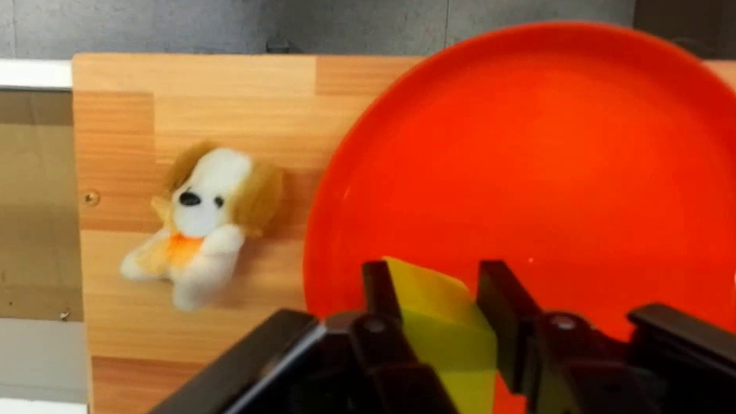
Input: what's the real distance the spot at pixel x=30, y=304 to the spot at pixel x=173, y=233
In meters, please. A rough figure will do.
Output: about 0.22 m
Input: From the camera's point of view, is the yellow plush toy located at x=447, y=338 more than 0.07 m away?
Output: yep
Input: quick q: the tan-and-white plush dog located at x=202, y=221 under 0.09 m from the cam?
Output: nope
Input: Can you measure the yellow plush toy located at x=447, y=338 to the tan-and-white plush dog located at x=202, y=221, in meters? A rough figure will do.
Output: about 0.11 m
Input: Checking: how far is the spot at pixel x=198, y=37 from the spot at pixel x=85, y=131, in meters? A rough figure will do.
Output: about 0.59 m
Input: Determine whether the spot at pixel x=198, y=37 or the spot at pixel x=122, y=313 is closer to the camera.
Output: the spot at pixel x=122, y=313
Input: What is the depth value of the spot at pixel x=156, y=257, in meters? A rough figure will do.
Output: about 0.23 m
